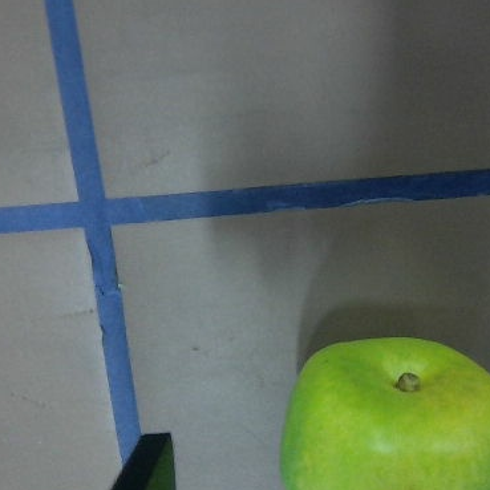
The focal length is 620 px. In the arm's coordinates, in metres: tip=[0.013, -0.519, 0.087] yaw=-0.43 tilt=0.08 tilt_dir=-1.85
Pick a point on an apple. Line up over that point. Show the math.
Apple: pixel (400, 446)
Going straight down, the gripper lands at: (349, 385)
Gap right in the image: about 0.014 m
Gap up in the image: about -0.010 m
Image right, in the arm's axes = (cos(yaw), sin(yaw)) = (cos(-0.43), sin(-0.43)) = (0.909, -0.417)
Image up, in the arm's axes = (-sin(yaw), cos(yaw)) = (0.417, 0.909)
Move = gap right * image right + gap up * image up = 0.014 * (0.909, -0.417) + (-0.010) * (0.417, 0.909) = (0.009, -0.015) m
Goal = tip + move = (0.013, -0.519) + (0.009, -0.015) = (0.022, -0.534) m
Length of the move = sqrt(0.009^2 + (-0.015)^2) = 0.017 m
Already lined up (within 0.02 m)? 0.017 < 0.02, so yes
